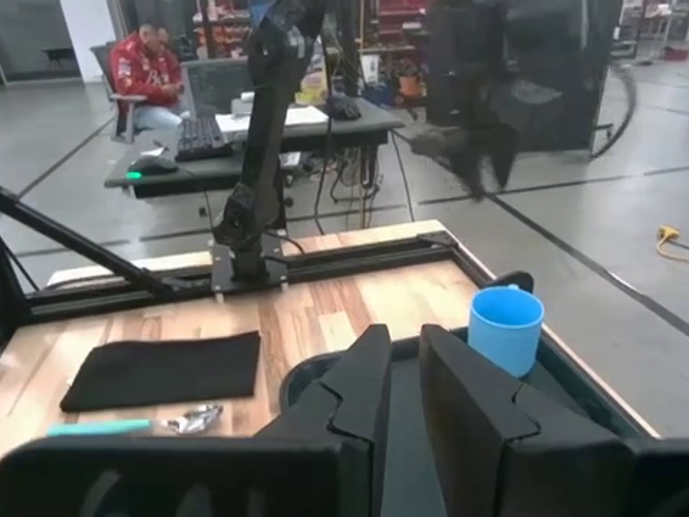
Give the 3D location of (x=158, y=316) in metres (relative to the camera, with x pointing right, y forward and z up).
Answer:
(-0.289, 0.734, -0.091)

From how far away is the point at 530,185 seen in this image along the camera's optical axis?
11.650ft

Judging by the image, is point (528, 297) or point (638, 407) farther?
point (638, 407)

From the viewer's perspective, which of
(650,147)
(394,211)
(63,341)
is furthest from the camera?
(650,147)

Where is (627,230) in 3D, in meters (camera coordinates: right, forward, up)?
(1.768, 2.836, 0.175)

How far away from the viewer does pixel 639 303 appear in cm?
215.5

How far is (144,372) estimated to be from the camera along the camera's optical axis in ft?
2.03

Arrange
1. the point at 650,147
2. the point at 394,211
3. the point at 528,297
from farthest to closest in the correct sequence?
1. the point at 650,147
2. the point at 394,211
3. the point at 528,297

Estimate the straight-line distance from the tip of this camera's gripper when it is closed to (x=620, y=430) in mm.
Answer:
489

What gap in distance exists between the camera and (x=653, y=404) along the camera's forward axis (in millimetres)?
1610

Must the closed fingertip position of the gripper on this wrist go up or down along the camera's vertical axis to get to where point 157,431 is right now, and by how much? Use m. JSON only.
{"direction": "down", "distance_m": 0.177}

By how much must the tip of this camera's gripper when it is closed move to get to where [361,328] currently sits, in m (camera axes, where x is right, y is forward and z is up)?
(0.010, 0.577, -0.083)

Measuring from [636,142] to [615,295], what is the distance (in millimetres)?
2878

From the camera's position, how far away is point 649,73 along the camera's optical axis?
17.976 feet

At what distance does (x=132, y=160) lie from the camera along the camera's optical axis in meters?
1.27

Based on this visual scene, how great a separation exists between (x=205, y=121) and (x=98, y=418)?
3.779 ft

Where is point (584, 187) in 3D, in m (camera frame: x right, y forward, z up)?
(1.833, 3.485, 0.542)

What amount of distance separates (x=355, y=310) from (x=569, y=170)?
3.65 meters

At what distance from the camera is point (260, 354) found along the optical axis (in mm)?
644

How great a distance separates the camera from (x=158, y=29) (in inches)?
126.29

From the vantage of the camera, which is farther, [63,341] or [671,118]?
[671,118]

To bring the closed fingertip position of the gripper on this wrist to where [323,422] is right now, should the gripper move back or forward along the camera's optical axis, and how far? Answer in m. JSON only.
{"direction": "back", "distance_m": 0.047}

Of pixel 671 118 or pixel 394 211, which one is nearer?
pixel 394 211

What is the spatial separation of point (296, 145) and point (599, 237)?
227.5cm

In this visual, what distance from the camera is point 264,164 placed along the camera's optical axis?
67.3cm

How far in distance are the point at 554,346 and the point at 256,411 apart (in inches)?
14.91

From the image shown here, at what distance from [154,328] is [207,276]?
0.13 meters
